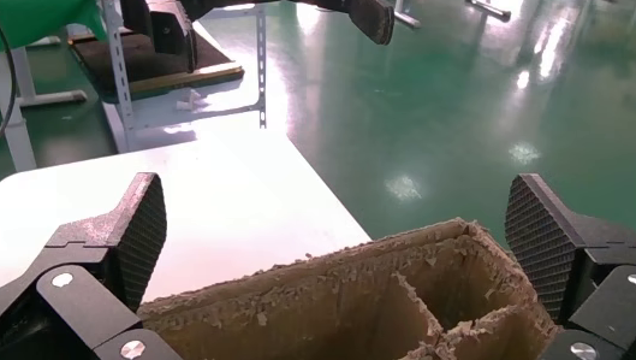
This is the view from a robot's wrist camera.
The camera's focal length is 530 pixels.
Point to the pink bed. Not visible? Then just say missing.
missing
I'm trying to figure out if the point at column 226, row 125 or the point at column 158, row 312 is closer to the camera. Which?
the point at column 158, row 312
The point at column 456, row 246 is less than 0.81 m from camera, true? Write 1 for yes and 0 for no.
1
